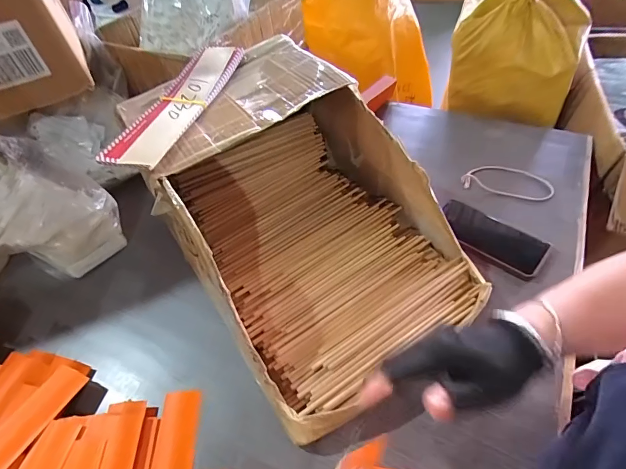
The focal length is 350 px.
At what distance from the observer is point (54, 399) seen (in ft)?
1.395

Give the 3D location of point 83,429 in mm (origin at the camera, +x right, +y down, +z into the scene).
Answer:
(-264, 225, 403)

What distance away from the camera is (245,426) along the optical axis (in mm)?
412

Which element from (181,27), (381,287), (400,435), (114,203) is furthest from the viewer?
(181,27)

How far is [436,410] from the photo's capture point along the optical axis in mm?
248

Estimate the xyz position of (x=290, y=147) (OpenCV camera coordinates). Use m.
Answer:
(-0.038, -0.147, 0.589)

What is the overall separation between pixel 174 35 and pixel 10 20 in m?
0.327

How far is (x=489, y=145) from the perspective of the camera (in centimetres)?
71.1

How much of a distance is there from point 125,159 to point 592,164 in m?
0.771

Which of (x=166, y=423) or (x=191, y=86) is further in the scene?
(x=191, y=86)

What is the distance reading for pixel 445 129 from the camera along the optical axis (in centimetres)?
75.7

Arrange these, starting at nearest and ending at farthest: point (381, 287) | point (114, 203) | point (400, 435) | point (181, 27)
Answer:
point (400, 435), point (381, 287), point (114, 203), point (181, 27)

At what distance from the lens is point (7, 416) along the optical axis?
0.409m

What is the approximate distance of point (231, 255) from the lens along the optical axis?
0.499 meters

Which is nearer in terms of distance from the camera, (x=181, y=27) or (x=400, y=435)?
(x=400, y=435)

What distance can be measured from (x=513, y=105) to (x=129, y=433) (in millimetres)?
935

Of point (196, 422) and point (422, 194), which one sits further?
point (422, 194)

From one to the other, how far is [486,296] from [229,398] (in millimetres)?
340

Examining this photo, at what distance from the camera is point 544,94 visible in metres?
0.763

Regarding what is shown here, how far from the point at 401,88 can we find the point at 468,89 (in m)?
0.328

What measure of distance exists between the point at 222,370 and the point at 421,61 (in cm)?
116.8

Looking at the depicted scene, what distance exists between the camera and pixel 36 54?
50.6cm

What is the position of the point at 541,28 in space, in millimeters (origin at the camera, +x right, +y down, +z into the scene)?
(480, -432, 733)
